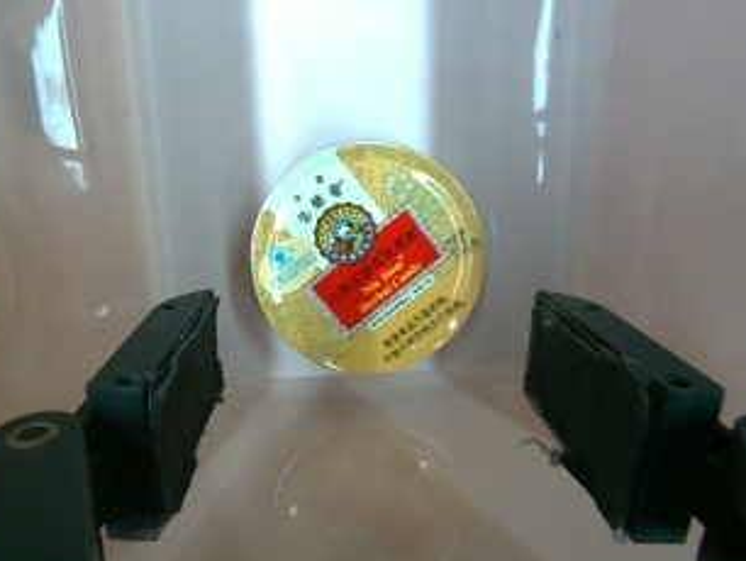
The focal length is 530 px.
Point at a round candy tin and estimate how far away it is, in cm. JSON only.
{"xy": [366, 254], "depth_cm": 15.6}
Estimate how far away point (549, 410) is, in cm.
9.0
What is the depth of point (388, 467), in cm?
20.5
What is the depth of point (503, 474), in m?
0.208
